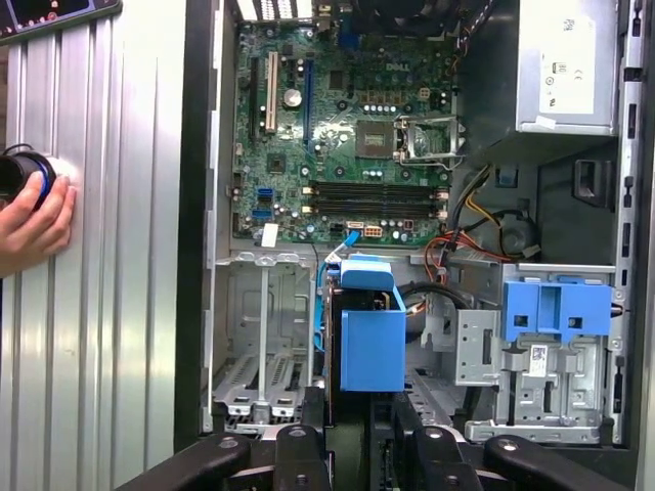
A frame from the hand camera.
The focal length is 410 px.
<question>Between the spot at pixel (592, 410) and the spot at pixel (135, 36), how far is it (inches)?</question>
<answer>About 23.6 in apart.</answer>
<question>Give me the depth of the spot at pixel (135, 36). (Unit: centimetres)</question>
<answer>About 47.1 cm.</answer>
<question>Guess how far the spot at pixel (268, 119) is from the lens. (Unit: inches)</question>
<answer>Around 17.3 in.</answer>
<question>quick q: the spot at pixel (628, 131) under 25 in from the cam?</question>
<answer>yep</answer>
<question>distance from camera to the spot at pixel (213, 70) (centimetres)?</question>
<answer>30.3 cm, roughly.</answer>
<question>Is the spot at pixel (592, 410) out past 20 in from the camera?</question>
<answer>nope</answer>
